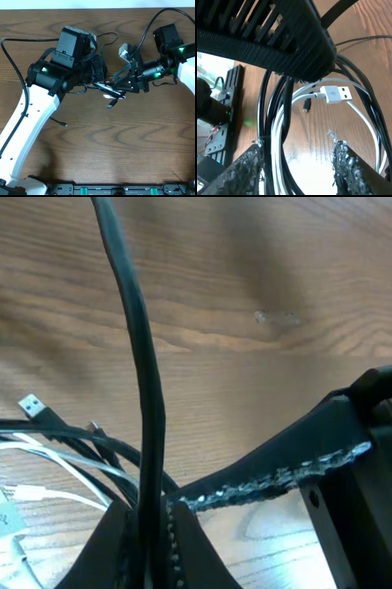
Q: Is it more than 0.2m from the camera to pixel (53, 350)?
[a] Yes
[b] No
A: a
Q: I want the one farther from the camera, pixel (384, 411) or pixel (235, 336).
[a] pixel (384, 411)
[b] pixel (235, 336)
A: b
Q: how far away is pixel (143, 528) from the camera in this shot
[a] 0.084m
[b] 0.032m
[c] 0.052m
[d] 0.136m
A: a
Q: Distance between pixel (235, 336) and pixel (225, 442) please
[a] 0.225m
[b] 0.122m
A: b
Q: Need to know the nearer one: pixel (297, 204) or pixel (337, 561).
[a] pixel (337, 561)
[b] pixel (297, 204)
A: a
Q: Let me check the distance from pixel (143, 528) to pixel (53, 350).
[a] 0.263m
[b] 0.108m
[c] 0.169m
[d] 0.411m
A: a
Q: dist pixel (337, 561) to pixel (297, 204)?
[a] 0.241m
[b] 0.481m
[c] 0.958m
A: b
